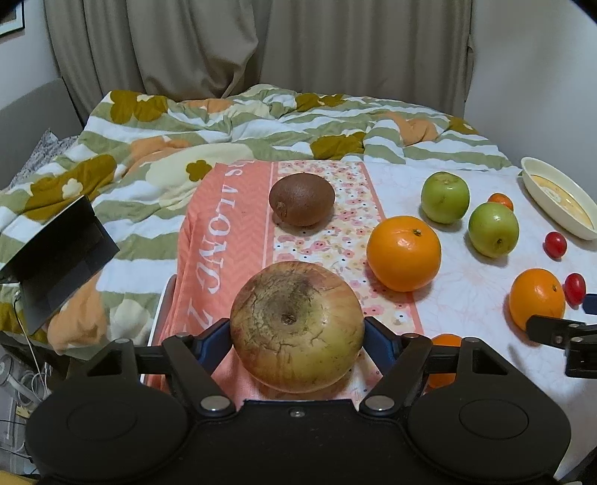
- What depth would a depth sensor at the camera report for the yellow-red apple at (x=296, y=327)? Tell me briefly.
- I'd say 12.1 centimetres.
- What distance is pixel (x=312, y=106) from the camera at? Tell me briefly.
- About 100.0 centimetres.
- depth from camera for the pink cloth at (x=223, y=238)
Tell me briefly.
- That's 23.8 centimetres.
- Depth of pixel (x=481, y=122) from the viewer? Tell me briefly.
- 103.2 centimetres or so.
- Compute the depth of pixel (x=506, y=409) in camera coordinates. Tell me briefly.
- 4.7 centimetres.
